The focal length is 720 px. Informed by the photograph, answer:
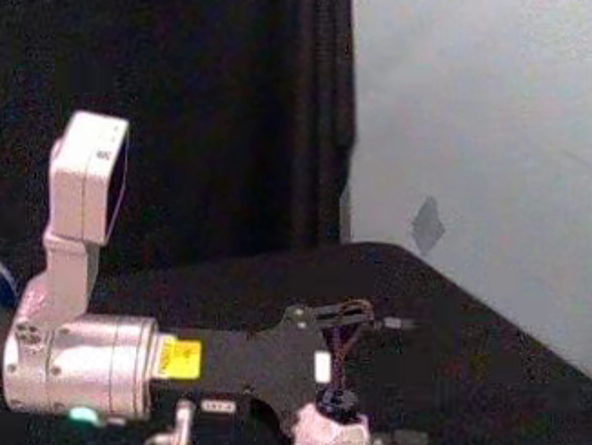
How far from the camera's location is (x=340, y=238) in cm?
105.8

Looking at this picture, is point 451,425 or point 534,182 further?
point 534,182

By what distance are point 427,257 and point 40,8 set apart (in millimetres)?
535

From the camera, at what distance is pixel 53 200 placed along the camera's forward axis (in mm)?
286

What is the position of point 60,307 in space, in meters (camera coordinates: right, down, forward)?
(-0.115, 0.042, 0.346)

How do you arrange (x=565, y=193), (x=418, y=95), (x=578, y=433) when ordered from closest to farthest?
(x=578, y=433) → (x=565, y=193) → (x=418, y=95)

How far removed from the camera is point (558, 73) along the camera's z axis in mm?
628

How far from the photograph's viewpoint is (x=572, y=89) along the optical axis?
2.016ft

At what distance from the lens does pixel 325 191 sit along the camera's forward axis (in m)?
1.014

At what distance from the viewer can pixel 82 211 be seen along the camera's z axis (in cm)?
28.9

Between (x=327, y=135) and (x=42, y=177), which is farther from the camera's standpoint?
(x=327, y=135)

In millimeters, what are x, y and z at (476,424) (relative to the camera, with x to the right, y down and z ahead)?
(143, 160, 560)

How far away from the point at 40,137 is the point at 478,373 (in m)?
0.576

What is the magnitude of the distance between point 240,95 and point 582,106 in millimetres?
477

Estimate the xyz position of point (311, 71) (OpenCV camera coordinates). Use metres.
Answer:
(0.020, -0.197, 0.954)

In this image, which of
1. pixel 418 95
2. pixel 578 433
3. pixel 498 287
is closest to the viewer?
pixel 578 433

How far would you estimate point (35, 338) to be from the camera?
36.0cm

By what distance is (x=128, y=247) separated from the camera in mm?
950

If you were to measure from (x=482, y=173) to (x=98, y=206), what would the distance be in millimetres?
534

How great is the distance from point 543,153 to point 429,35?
0.707ft

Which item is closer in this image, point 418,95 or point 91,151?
point 91,151

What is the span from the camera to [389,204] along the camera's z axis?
3.044 feet

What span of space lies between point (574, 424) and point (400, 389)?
141mm
